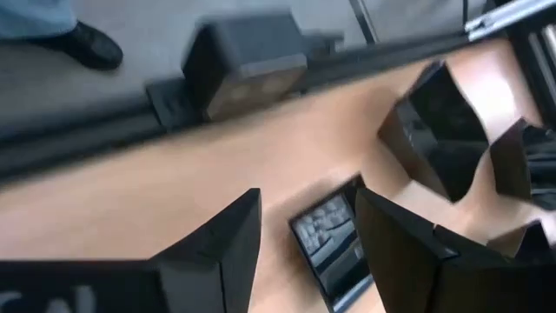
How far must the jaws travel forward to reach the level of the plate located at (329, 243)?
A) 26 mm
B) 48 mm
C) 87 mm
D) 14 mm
B
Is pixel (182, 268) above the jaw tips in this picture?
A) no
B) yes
A
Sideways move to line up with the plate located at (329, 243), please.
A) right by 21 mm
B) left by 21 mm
A
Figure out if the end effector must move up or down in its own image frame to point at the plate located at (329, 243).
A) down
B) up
A
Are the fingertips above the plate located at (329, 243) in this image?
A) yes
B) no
A
